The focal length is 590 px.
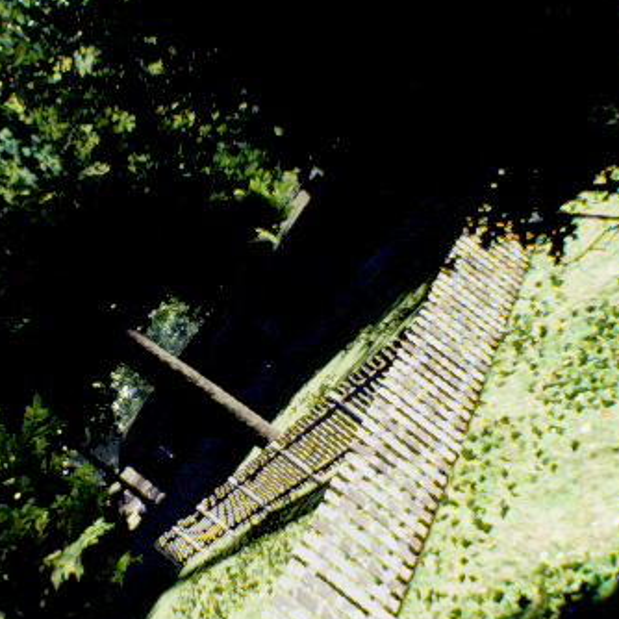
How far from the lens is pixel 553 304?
29.7 ft

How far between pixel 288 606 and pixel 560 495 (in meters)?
2.74

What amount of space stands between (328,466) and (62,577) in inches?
391

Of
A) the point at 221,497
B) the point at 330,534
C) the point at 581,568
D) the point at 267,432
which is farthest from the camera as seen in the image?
the point at 267,432

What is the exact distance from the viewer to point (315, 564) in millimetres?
6203

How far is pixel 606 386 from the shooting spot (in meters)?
6.42

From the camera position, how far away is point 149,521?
38847 mm

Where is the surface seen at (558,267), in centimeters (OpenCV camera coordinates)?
(365, -58, 991)

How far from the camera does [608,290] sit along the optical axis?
7947 millimetres

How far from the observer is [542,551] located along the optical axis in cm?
537

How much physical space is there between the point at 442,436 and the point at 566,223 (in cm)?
461

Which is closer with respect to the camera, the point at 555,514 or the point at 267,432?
the point at 555,514

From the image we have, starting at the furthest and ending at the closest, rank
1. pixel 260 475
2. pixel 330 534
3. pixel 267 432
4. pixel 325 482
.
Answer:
pixel 267 432, pixel 260 475, pixel 325 482, pixel 330 534

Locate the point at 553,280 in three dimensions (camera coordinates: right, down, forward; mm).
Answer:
(3437, -375, 9523)

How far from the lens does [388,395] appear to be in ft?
26.1

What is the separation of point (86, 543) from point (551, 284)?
46.0 ft

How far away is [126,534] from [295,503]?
23.7 meters

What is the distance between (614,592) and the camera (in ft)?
14.6

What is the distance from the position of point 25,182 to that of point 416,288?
13.7m

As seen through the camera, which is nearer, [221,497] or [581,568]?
[581,568]

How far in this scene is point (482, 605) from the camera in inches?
215

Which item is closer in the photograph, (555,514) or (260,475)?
(555,514)

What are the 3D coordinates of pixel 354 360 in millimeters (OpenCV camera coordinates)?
(1271, 1661, 19159)
